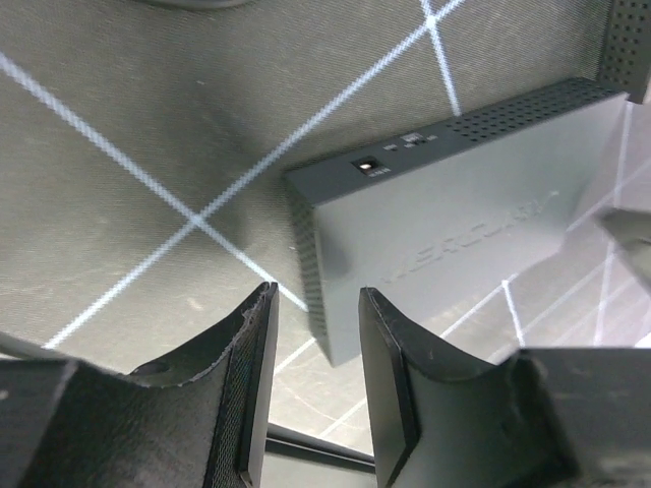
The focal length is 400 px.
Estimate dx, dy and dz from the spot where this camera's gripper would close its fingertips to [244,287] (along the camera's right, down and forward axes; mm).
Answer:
(-31, -1, 21)

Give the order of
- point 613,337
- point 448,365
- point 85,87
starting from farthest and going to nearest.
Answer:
point 613,337 → point 85,87 → point 448,365

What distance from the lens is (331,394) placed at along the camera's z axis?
0.855 feet

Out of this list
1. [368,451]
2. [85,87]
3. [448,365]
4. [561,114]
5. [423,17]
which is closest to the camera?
[448,365]

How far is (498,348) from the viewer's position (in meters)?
0.360

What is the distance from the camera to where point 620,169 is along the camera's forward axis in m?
0.272

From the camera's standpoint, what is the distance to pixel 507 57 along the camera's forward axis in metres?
0.165

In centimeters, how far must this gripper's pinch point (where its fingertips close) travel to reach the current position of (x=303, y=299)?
4.5

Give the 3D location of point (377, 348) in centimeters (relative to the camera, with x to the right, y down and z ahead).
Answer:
(1.3, 2.5, 9.8)

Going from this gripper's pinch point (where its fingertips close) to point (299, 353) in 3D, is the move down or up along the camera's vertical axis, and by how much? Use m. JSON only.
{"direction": "down", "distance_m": 0.040}

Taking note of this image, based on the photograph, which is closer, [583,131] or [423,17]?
[423,17]

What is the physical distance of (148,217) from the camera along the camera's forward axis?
131mm

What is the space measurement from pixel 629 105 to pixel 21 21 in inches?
11.21

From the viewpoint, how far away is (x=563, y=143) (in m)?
0.177

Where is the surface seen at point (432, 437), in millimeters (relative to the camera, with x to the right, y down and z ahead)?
(16, 29, 60)

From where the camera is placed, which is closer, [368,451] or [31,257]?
[31,257]

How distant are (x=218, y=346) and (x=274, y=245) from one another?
0.260 feet

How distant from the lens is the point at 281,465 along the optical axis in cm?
28.1

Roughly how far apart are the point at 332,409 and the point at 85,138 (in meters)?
0.227

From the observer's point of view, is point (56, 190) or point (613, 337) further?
point (613, 337)

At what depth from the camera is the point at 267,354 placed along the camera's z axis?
0.394ft

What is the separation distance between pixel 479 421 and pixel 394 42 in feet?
0.423

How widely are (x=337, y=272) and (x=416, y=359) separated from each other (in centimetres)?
7.8

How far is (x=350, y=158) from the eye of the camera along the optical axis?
15.1cm

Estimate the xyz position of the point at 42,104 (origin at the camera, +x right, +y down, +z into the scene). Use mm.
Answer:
(-72, -36, 101)

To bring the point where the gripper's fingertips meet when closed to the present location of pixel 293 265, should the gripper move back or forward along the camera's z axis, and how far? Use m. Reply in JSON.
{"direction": "forward", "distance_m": 0.027}

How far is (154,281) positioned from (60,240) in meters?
0.034
